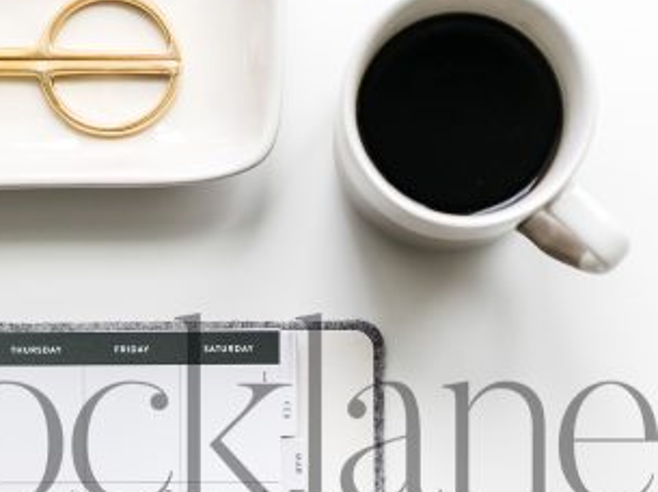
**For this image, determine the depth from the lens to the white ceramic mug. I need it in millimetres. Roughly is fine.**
675

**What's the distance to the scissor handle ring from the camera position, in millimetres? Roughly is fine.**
724

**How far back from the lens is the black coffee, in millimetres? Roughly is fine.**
695

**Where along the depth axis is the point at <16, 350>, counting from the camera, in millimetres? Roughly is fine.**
733

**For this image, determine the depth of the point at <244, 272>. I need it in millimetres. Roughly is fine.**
741

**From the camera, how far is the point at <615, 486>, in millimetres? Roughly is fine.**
747

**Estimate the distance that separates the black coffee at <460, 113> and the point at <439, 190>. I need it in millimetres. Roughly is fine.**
29

